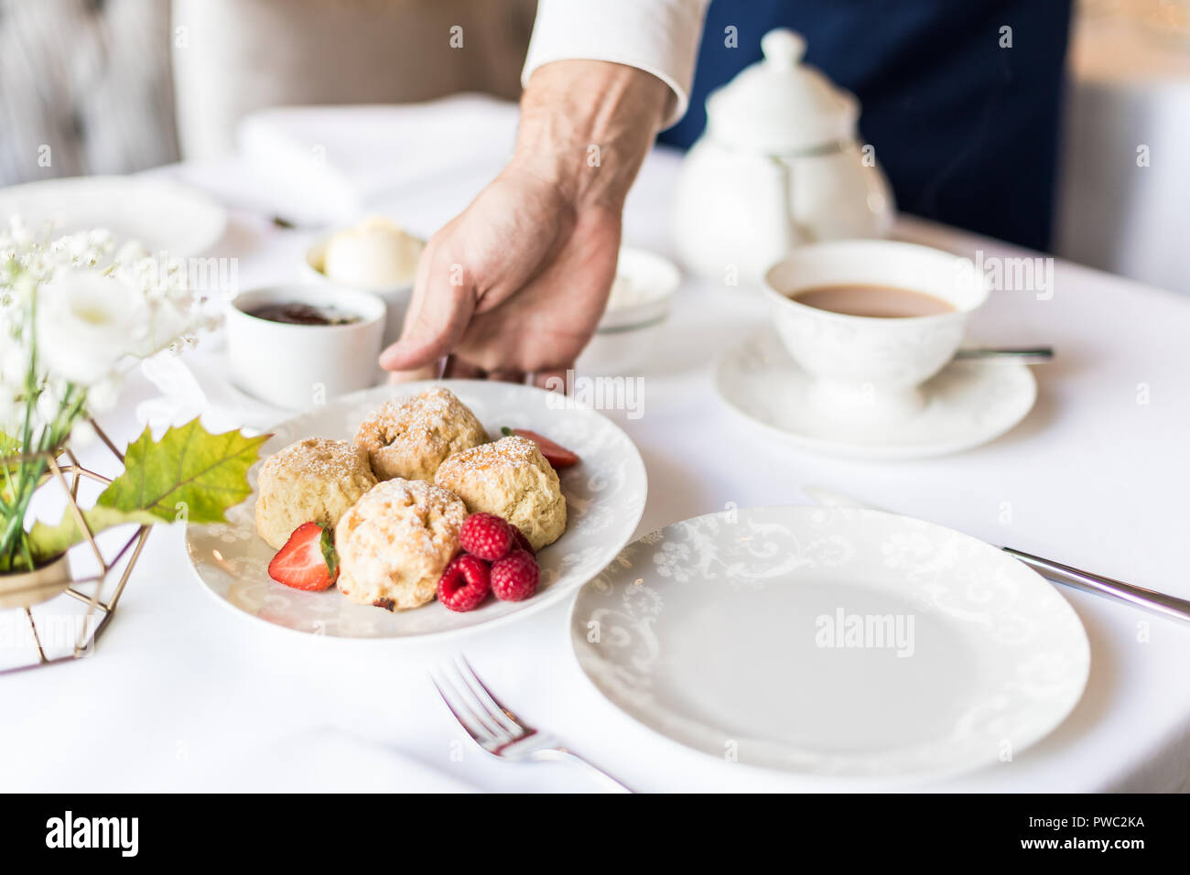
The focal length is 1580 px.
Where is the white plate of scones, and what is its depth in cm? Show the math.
Position in the image: (421, 509)
Edges: (189, 555), (643, 469)
Size in the image = sqrt((643 - 189)^2 + (555 - 469)^2) = 462 px
Real size: about 19.8 cm
Depth = focal length * real size / size in the image = 1580 * 19.8 / 462 = 67.7 cm
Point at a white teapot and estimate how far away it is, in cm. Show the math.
Position in the image: (776, 168)
Edges: (712, 277), (828, 80)
Size in the image = sqrt((828 - 712)^2 + (277 - 80)^2) = 229 px
Real size: about 13.4 cm
Depth = focal length * real size / size in the image = 1580 * 13.4 / 229 = 92.5 cm
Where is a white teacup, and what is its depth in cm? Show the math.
Position in the image: (871, 344)
Edges: (781, 340), (986, 299)
Size in the image = sqrt((986 - 781)^2 + (340 - 299)^2) = 209 px
Real size: about 10.6 cm
Depth = focal length * real size / size in the image = 1580 * 10.6 / 209 = 80.1 cm
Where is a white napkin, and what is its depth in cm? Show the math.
Position in the image: (368, 151)
Edges: (254, 168), (515, 127)
Size in the image = sqrt((515 - 254)^2 + (168 - 127)^2) = 264 px
Real size: about 19.0 cm
Depth = focal length * real size / size in the image = 1580 * 19.0 / 264 = 113.7 cm
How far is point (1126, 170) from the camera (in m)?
1.31
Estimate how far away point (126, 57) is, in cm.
148.0
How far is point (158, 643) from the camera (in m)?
0.66
